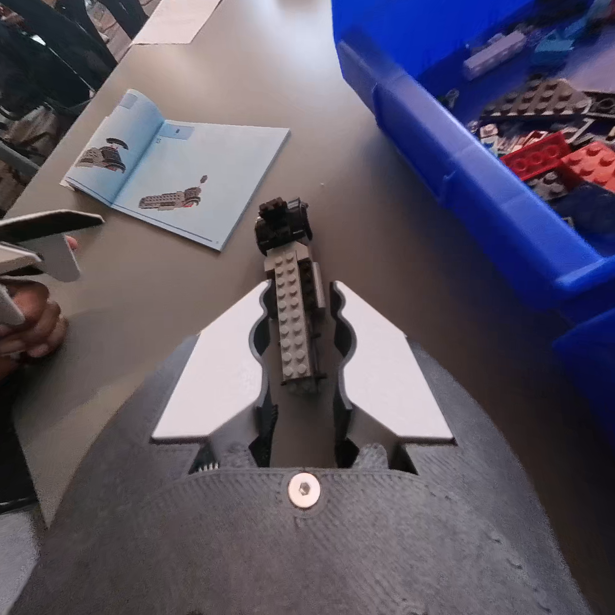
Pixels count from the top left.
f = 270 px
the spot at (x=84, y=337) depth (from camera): 25.4 cm
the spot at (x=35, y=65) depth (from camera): 219.6 cm
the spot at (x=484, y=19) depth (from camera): 18.2 cm
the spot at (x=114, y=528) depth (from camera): 4.6 cm
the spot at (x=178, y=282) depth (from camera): 22.9 cm
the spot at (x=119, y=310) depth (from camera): 24.7 cm
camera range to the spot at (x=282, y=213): 17.2 cm
